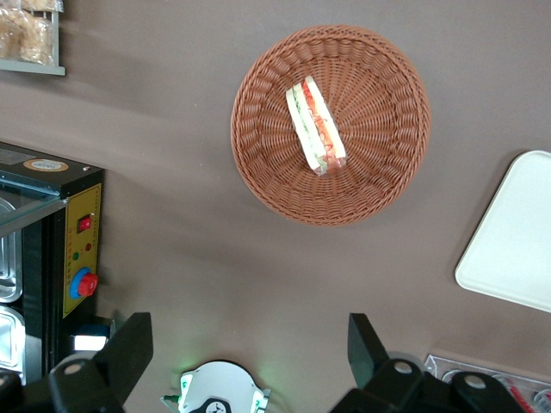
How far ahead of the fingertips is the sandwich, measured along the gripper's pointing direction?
12.5 inches

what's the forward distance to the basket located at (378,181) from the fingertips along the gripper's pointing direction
15.5 inches

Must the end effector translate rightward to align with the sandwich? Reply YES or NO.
YES

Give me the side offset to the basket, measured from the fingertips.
right 7.0 inches

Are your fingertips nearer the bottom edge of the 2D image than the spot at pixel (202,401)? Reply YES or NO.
NO

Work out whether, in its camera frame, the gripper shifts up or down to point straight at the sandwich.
up

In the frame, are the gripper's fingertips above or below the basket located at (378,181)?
below

